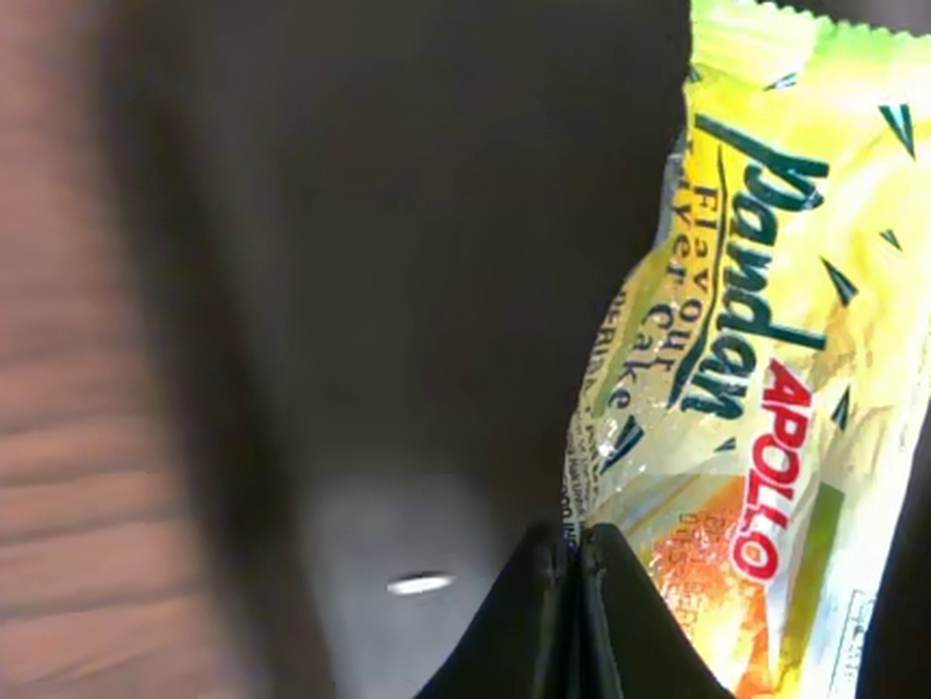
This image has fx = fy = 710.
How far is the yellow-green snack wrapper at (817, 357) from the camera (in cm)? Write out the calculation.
Real size ≈ 5.0 cm
Edges: (615, 300), (929, 389)
Size in pixels = √((929 - 615)² + (389 - 300)²) = 326 px
Distance = focal length × real size / size in pixels = 710 × 5.0 / 326 = 10.9 cm
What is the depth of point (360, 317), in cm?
13.1
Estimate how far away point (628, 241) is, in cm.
13.3
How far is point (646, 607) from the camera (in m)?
0.069
